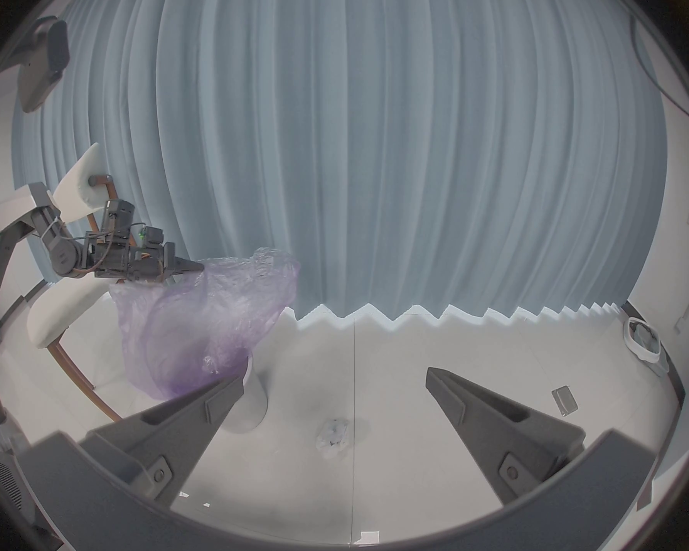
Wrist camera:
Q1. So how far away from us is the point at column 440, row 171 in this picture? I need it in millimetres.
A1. 509 millimetres.

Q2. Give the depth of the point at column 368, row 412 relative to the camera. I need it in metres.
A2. 0.491 metres.

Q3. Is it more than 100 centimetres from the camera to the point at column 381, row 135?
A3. No.

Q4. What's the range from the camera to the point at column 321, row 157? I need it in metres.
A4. 0.519 metres.

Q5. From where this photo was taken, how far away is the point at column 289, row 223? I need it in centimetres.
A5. 56.9 centimetres.

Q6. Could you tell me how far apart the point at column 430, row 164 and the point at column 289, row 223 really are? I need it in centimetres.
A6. 43.5 centimetres.

